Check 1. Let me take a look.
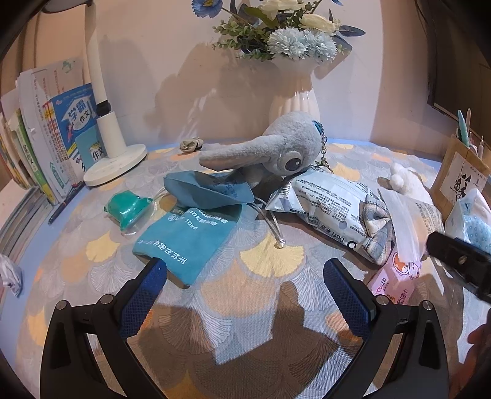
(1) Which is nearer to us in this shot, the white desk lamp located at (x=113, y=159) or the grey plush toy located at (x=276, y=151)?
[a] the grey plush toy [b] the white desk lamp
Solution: a
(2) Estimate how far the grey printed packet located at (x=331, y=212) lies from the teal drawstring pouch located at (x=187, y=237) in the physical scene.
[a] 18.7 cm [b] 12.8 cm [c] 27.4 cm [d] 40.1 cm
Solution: b
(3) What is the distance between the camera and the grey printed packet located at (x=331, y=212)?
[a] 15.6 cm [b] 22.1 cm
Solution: a
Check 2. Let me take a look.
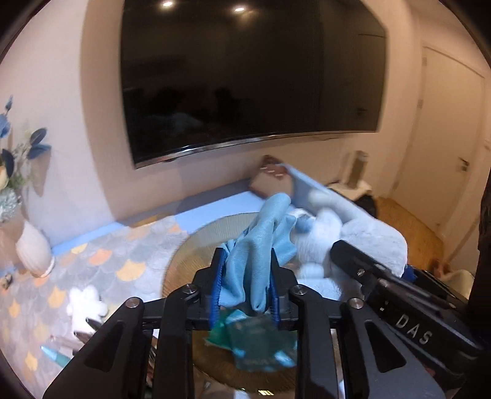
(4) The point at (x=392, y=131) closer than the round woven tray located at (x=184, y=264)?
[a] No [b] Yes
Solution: a
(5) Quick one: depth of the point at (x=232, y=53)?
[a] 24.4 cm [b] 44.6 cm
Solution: a
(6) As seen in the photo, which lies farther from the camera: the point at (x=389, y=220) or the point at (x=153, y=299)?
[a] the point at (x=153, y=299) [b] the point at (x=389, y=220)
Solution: b
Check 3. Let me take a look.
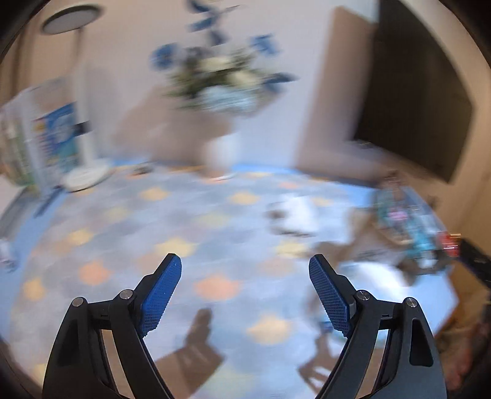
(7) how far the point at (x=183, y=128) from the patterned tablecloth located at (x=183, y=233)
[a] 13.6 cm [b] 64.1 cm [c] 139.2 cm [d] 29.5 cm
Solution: d
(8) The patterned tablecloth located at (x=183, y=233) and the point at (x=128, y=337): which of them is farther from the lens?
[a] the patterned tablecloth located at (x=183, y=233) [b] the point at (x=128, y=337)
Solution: a
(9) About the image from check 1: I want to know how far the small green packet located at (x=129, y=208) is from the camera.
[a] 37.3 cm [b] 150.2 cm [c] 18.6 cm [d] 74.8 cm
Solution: c
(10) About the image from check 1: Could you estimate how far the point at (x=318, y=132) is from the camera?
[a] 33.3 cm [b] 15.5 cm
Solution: b
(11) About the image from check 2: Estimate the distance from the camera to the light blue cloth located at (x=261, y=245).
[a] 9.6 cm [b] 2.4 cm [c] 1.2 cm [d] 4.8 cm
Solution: a
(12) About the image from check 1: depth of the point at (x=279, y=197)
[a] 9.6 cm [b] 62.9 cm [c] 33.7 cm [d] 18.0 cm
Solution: d
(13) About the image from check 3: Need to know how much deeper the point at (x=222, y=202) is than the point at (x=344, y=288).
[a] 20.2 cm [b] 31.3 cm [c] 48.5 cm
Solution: b
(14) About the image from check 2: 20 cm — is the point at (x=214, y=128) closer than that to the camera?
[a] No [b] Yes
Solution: a
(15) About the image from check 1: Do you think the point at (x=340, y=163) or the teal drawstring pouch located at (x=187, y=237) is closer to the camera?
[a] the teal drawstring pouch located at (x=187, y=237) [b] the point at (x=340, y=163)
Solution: a
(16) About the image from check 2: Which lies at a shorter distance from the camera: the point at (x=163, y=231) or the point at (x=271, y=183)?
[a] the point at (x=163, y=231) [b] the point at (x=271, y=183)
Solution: a
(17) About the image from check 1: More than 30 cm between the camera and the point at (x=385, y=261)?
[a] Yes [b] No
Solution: b
